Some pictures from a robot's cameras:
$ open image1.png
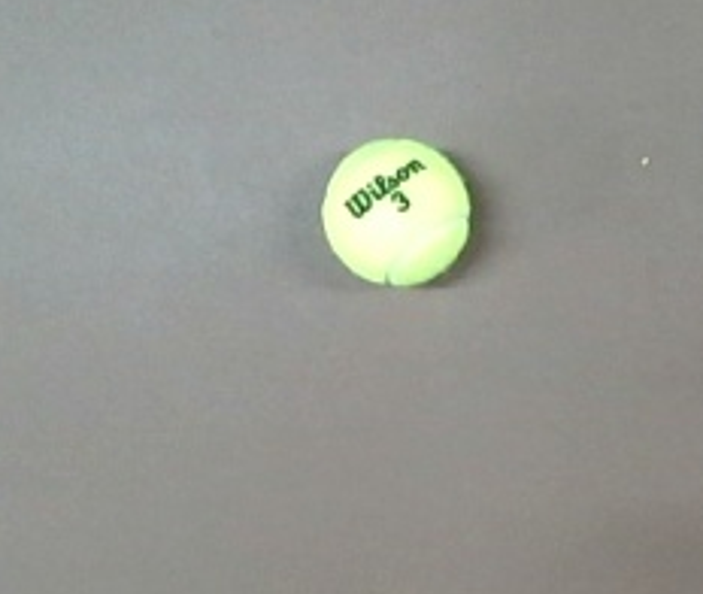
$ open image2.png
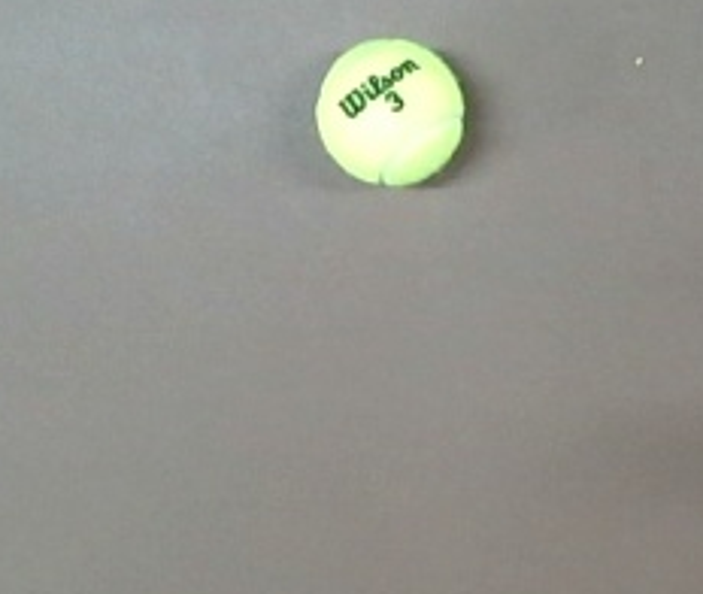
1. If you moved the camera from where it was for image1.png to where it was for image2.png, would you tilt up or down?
down
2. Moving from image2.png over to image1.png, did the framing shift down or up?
up
